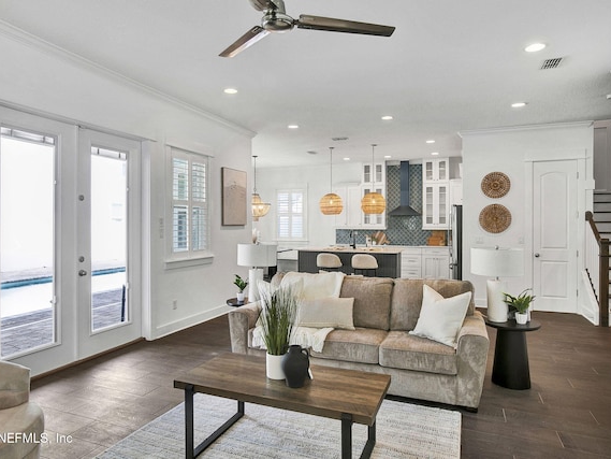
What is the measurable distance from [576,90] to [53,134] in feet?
18.0

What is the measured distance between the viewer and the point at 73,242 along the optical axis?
12.5ft

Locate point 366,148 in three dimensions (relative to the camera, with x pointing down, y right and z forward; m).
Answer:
(-1.60, 1.21, 8.17)

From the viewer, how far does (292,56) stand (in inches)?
147

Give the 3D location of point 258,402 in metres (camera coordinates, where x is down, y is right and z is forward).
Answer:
(0.90, -0.25, 2.12)

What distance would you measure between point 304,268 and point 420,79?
4484 mm

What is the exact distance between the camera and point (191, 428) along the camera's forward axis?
2.29 metres

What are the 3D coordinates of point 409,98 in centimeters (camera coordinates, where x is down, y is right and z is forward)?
(-157, 125, 494)

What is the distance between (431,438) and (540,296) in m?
4.82

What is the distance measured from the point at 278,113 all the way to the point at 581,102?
12.5 ft

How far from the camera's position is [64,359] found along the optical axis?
3.76 meters

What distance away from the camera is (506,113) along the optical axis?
222 inches

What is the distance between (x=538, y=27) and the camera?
10.5ft

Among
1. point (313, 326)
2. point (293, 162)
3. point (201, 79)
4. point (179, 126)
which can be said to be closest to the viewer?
point (313, 326)

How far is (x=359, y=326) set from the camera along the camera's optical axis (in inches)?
143

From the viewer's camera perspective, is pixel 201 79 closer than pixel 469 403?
No

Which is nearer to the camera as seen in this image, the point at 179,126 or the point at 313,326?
the point at 313,326

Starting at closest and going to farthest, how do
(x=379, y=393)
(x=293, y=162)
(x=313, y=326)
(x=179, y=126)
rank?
1. (x=379, y=393)
2. (x=313, y=326)
3. (x=179, y=126)
4. (x=293, y=162)

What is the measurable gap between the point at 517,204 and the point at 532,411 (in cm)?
420

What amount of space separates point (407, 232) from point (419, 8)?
7108mm

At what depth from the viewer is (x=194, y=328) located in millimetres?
5261

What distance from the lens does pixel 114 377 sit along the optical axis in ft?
11.6

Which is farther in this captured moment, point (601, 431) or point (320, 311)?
point (320, 311)
